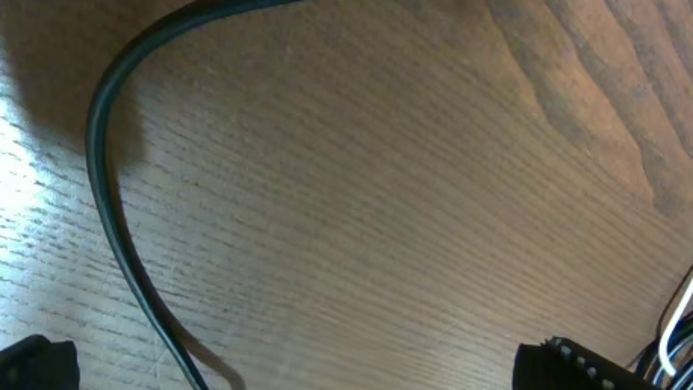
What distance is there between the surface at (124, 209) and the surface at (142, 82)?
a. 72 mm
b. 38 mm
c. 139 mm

b

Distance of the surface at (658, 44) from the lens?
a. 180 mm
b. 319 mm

a

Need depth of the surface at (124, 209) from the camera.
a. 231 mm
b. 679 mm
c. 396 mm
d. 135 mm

d

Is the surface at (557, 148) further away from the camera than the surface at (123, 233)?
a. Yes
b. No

a

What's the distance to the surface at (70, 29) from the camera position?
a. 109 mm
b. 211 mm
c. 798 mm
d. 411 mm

a

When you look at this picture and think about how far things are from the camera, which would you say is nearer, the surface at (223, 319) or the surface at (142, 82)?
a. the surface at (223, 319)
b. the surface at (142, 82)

b

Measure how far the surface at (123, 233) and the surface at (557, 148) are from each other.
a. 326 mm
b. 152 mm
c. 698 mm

b

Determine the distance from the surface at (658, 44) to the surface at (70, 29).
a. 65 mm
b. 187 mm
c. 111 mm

b

